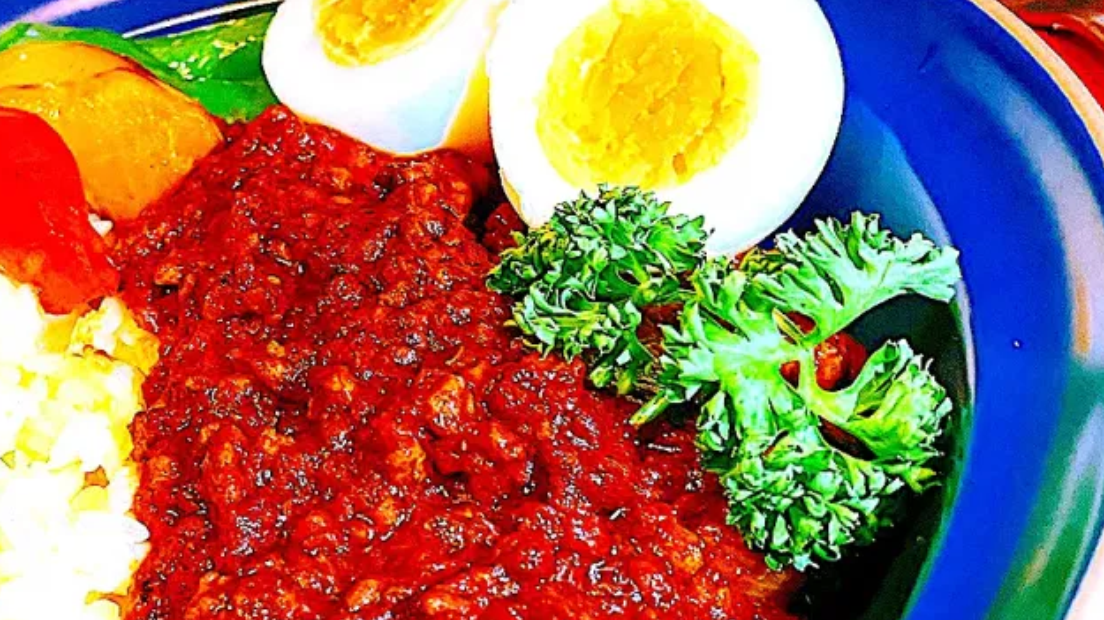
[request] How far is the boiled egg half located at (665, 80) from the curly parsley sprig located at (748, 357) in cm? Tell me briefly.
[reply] Best guess: 5.2 cm.
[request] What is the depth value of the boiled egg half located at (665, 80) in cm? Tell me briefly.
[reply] Maybe 31.4 cm.
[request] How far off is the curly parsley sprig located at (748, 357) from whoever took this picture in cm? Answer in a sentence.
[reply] That's 27.8 cm.
